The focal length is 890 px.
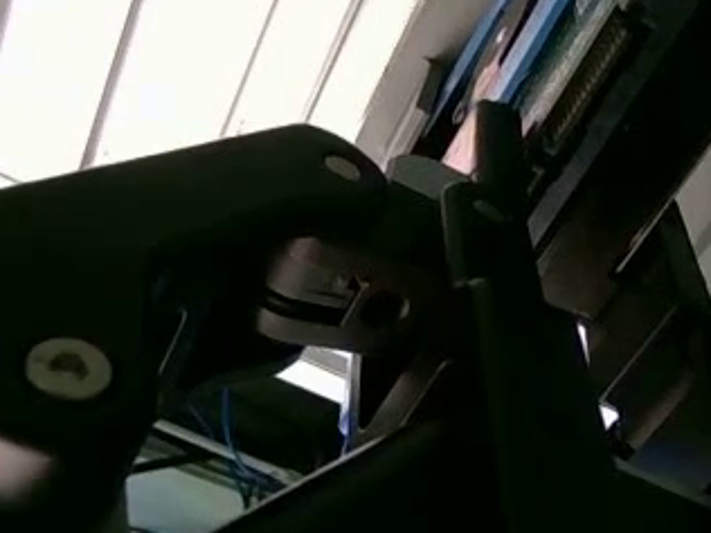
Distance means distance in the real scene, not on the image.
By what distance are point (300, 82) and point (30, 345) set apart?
230mm

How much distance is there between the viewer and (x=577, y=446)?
0.264 ft

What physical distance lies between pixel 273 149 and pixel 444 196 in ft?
0.076

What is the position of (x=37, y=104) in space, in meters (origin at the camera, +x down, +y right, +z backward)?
(-0.055, -0.105, -0.318)

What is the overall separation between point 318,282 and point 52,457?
4.7cm

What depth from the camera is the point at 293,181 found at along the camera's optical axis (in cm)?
10.7

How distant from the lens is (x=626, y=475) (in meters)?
0.086

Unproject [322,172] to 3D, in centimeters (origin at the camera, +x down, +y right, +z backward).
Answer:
(-1.2, -0.4, -11.2)

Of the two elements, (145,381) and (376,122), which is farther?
(376,122)

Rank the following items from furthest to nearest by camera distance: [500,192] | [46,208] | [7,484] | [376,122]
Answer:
[376,122] > [500,192] > [46,208] > [7,484]

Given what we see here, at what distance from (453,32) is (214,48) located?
78mm

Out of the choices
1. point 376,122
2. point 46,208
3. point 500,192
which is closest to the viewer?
point 46,208

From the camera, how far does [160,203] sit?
9.7cm

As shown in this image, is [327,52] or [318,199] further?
[327,52]

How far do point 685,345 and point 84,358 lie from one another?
80 millimetres

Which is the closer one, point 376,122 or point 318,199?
point 318,199

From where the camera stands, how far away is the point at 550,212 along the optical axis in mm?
133

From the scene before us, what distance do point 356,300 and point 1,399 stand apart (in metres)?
0.050

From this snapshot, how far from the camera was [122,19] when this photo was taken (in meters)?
0.296

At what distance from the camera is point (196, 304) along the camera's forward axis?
102mm

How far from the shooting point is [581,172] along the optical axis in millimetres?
128

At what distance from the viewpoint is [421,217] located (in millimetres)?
119

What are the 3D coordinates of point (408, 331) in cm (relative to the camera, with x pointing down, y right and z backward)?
(0.8, 0.7, -11.5)
